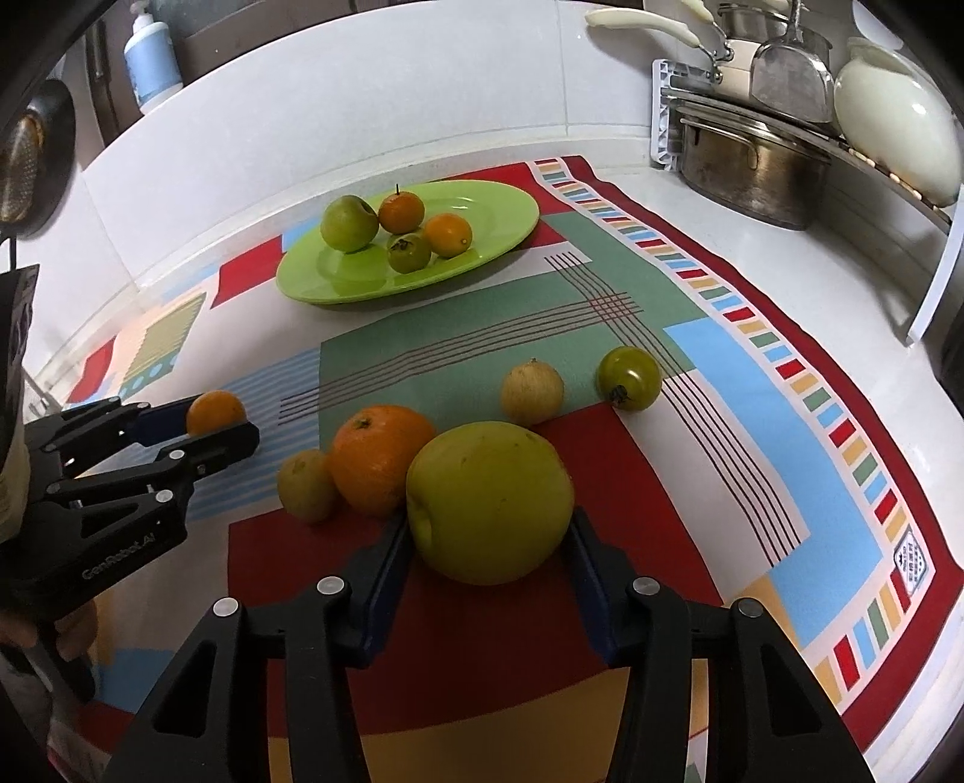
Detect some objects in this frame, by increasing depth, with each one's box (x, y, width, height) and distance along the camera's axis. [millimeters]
1. green tomato: [596, 346, 66, 64]; 141 mm
2. patterned cloth placemat: [55, 158, 909, 625]; 143 mm
3. green tomato: [387, 232, 44, 42]; 222 mm
4. green oval plate: [276, 180, 263, 124]; 271 mm

